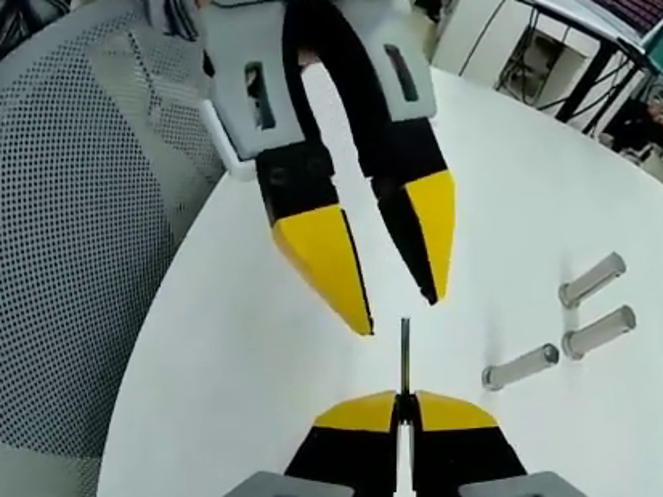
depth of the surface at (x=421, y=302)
It's about 0.23 m away.
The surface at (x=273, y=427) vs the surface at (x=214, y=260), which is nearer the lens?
The surface at (x=273, y=427) is the nearer one.
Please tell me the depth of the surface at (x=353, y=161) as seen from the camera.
I'd estimate 0.29 m.
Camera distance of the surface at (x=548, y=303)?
Roughly 0.24 m from the viewpoint.
